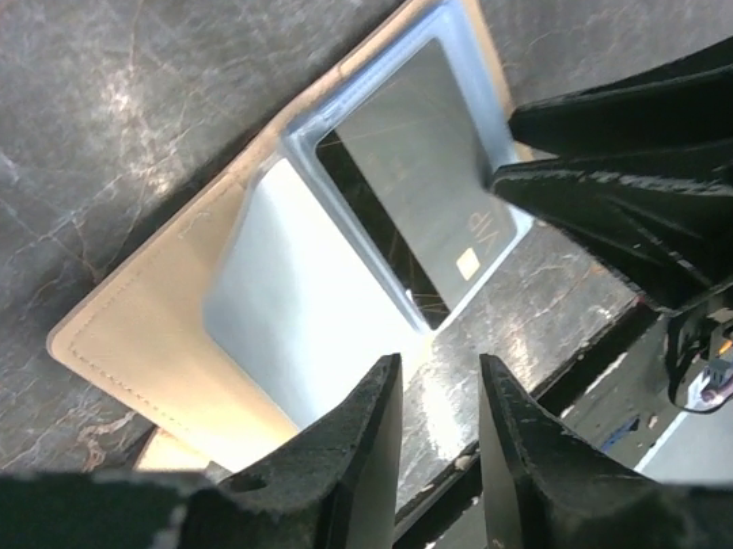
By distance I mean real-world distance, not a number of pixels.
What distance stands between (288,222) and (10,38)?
72 mm

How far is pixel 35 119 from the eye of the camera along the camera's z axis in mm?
134

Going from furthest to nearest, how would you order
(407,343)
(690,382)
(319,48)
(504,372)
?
1. (690,382)
2. (407,343)
3. (319,48)
4. (504,372)

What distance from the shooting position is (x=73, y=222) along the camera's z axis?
143 mm

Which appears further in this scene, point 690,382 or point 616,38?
point 690,382

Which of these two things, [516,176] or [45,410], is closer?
[45,410]

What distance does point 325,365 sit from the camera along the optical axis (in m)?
0.19

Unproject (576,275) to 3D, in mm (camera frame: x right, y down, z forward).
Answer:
(104, 1, 281)

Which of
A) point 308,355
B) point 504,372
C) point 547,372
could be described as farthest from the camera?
point 547,372

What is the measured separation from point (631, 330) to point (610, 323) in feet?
0.10

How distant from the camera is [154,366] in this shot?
0.16m

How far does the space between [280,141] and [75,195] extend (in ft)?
0.17

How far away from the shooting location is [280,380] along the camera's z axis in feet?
0.61

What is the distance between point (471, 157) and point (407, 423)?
0.351 feet

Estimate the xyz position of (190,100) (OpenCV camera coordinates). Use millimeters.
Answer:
(-42, -42, 151)

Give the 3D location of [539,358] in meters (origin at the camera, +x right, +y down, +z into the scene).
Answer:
(0.086, 0.042, 0.282)

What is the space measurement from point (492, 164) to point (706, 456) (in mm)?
463

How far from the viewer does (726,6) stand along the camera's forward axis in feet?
0.99

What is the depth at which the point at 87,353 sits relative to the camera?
0.15 m

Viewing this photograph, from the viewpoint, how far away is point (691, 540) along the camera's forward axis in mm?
29

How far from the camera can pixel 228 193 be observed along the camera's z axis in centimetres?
16.2

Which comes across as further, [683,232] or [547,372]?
[547,372]

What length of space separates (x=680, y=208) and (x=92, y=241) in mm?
162
